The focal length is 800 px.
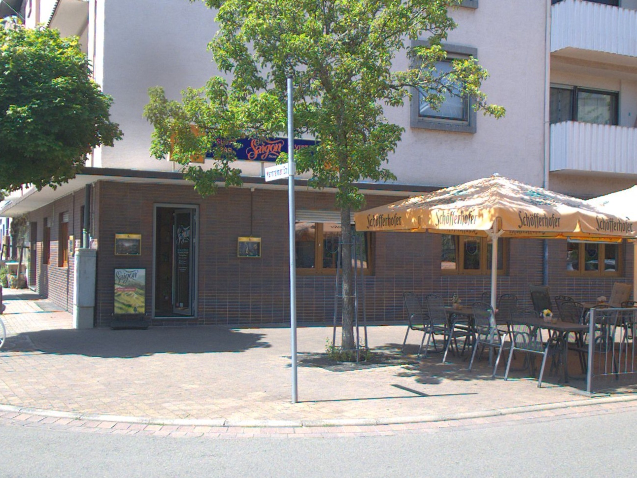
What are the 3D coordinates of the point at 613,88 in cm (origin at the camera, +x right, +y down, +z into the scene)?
(798, -389, 2179)

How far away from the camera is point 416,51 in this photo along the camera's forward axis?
12.0 metres

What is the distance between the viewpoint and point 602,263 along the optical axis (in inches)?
818

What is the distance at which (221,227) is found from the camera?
1626 centimetres

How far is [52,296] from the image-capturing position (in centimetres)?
2249

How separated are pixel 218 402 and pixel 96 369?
280 cm

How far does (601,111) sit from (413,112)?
22.4 feet

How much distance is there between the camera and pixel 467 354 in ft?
42.3

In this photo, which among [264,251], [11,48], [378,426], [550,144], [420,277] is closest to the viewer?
[378,426]

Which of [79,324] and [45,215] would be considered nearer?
[79,324]

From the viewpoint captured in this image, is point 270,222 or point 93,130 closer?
point 93,130

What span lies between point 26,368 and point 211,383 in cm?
277

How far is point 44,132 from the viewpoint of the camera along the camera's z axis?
1198 centimetres

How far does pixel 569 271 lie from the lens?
2024 cm

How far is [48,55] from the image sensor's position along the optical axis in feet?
39.2

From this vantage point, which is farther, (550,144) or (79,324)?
(550,144)

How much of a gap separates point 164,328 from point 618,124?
13770 millimetres

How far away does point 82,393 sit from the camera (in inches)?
365

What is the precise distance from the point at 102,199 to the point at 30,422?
300 inches

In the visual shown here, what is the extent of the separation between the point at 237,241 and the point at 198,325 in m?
1.86

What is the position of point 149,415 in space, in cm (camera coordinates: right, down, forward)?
(-177, 176, 829)

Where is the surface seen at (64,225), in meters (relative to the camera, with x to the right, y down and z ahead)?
(-6.79, -0.34, 21.09)

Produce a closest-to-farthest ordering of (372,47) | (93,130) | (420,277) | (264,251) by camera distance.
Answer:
(372,47) → (93,130) → (264,251) → (420,277)
